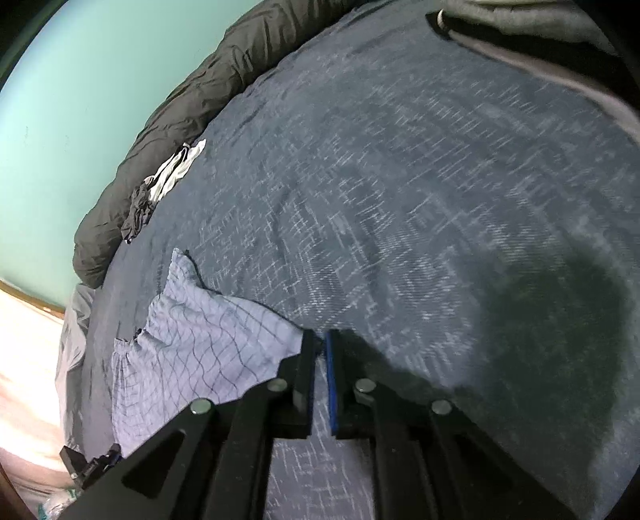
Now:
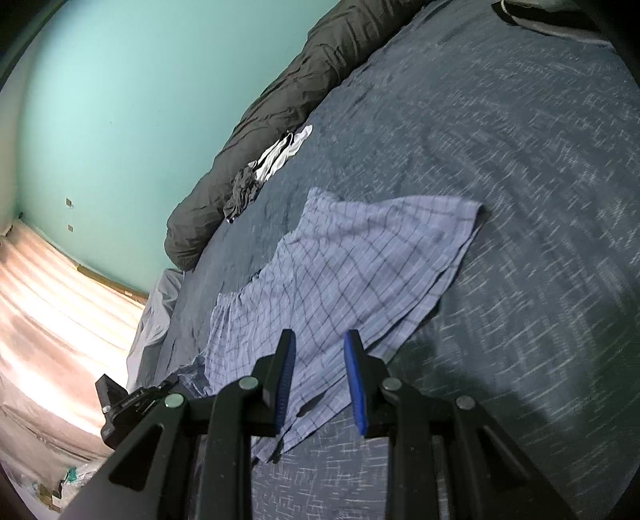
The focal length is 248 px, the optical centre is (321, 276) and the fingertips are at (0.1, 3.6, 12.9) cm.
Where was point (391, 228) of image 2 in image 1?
[227, 331]
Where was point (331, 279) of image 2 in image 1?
[182, 370]
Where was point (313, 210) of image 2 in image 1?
[174, 278]
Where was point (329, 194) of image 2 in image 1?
[187, 263]
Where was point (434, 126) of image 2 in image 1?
[293, 191]
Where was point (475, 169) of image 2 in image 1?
[314, 287]
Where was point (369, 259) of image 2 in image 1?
[210, 362]
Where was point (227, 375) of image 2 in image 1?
[132, 428]
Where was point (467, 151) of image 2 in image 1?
[314, 249]
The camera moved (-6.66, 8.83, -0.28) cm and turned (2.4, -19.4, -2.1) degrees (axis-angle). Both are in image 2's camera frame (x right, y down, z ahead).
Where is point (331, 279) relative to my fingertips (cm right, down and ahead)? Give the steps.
Match in image 1: (182, 370)
Lens distortion: too large to triangulate
Depth by eye ≈ 22.0 cm
Right of the camera = (x - centre x) · depth / focal length = (331 - 321) · 22.0 / 248 = 0.9 cm
Down from the camera = (y - centre y) · depth / focal length = (279 - 276) · 22.0 / 248 = 0.3 cm
From the fingertips = (right, down, depth) - fingertips = (0.9, 0.3, 22.0) - (0.1, 3.6, 12.9) = (0.8, -3.3, 9.1) cm
Between the fingers? no
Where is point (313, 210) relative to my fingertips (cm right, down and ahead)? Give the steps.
Match in image 1: (174, 278)
Lens distortion: noticeable, but triangulation still works here
With the camera's turn undone = (174, 278) rotated by (-2.4, 19.4, 2.1) degrees = (271, 284)
Disparity in y = 284 - 210 = 74 px
Pixels from centre = 284 - 276 = 8 px
Depth = (focal length · move down - pixels from centre · move ahead) / disparity = (248 · 8.83 - 8 · (-0.28)) / 74 = (2189.84 - (-2.24)) / 74 = 2192.08 / 74 = 29.6 cm
Right of the camera = (x - centre x) · depth / focal length = (313 - 321) · 29.6 / 248 = -1.0 cm
Down from the camera = (y - centre y) · depth / focal length = (210 - 276) · 29.6 / 248 = -7.9 cm
From the fingertips = (right, down, depth) - fingertips = (-1.0, -7.9, 29.6) - (0.1, 3.6, 12.9) = (-1.1, -11.5, 16.7) cm
Between the fingers? no
